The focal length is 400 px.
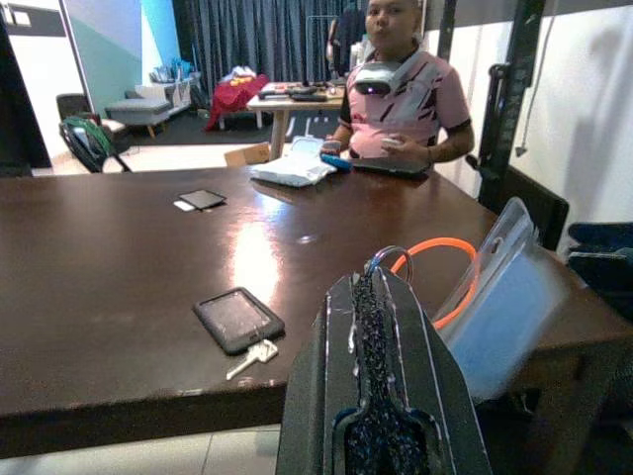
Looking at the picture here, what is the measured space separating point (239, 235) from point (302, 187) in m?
0.265

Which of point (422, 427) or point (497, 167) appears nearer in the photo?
point (422, 427)

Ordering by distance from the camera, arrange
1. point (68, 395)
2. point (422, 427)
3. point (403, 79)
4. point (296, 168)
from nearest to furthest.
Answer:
point (422, 427)
point (68, 395)
point (296, 168)
point (403, 79)

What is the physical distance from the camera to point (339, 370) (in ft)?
0.243

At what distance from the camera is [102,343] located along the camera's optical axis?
1.291 ft

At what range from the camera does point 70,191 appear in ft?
2.894

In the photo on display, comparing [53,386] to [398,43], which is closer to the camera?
[53,386]

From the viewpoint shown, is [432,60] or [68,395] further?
[432,60]

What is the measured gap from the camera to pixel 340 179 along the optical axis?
899mm

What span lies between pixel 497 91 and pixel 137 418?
3.944 ft

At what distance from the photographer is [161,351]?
38.3cm

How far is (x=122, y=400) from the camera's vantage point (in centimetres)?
32.9

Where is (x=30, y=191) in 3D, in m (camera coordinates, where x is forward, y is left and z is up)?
(0.888, 0.643, 0.103)

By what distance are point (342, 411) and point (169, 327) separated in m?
0.388

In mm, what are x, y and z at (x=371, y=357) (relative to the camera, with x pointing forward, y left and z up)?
(75, -10, -22)

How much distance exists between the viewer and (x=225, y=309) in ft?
1.444

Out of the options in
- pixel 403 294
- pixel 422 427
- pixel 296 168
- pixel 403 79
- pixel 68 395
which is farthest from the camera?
pixel 403 79

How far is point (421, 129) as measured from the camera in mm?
1270

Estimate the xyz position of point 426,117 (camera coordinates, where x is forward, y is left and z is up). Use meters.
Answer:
(1.253, -0.334, 0.376)

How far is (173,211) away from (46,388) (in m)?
0.442

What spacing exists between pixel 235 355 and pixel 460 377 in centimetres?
33.3

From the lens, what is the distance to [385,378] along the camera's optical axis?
0.232 ft

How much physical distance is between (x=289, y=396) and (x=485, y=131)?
1345 mm
